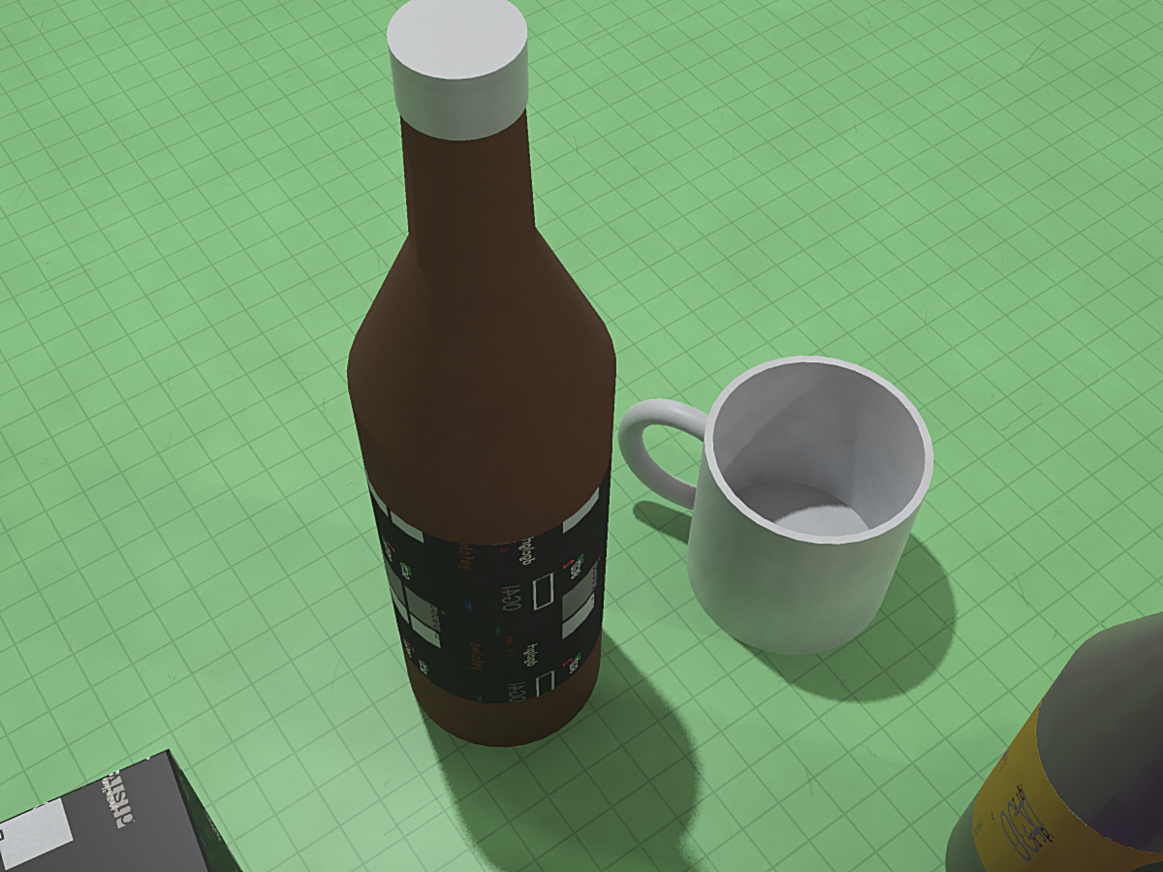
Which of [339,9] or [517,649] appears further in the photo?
[339,9]

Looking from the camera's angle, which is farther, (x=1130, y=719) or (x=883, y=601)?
(x=883, y=601)

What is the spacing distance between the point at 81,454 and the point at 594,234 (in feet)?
0.846

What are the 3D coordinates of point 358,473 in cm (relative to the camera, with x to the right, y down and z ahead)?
(-9.6, 1.6, 58.8)

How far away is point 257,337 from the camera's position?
63.0 cm

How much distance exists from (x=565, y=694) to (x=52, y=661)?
20.4 centimetres

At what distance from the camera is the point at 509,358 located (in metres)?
0.349

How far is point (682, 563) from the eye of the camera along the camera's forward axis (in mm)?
565

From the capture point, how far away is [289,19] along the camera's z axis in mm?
760

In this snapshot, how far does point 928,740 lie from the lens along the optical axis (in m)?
0.522

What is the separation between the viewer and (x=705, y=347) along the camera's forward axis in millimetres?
630

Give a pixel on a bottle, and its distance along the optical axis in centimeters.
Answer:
[484,399], 35.3 centimeters

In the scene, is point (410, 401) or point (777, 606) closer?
point (410, 401)

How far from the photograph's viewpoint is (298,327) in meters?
0.634

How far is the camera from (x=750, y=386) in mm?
518

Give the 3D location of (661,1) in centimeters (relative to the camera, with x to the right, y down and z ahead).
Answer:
(4.5, -24.5, 77.3)

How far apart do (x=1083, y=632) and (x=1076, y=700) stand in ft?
0.608

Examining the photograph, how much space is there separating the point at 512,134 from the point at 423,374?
0.074m
